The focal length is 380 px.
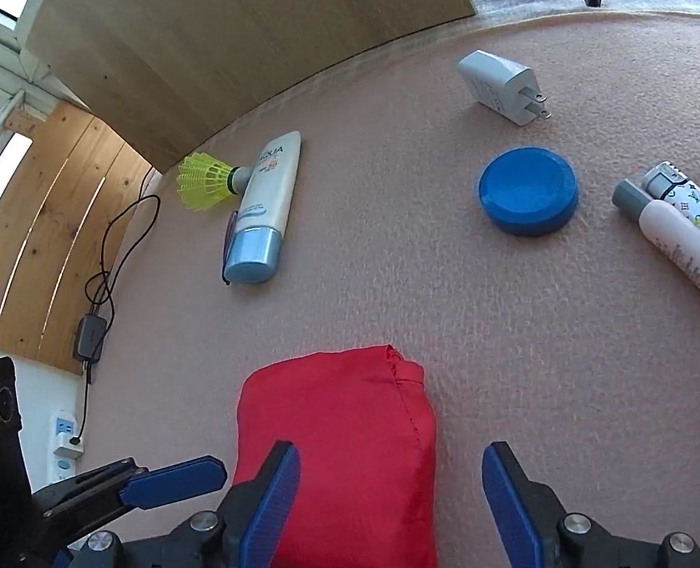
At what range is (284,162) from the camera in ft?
0.936

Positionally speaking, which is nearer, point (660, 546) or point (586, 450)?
point (660, 546)

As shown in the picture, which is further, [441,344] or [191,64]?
[191,64]

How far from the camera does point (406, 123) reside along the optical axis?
9.94 inches

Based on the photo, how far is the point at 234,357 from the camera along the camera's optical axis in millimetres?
256

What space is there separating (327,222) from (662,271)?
7.86 inches

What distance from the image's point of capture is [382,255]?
0.693 feet

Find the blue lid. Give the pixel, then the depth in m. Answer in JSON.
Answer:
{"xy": [528, 192], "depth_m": 0.160}

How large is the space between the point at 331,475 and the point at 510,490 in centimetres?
6.8

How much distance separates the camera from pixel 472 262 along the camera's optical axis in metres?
0.176

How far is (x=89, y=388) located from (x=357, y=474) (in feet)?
1.758

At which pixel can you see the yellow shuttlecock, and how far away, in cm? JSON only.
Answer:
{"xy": [205, 179], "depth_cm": 33.2}

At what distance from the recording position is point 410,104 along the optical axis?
0.854 ft

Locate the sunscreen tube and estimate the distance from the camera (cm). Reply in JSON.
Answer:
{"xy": [266, 210], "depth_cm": 26.1}

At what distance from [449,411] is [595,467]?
0.068 metres

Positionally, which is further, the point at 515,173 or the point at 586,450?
the point at 515,173

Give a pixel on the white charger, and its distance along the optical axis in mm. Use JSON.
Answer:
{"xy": [501, 85], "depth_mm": 174}

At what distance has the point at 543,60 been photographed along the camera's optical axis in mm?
207

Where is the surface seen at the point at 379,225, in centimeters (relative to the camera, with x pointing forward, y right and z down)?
(22.3, 1.7, -3.5)

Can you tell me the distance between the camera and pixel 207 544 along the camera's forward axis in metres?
0.062

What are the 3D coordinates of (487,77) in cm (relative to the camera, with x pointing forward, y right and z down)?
(18.1, 7.2, -12.1)
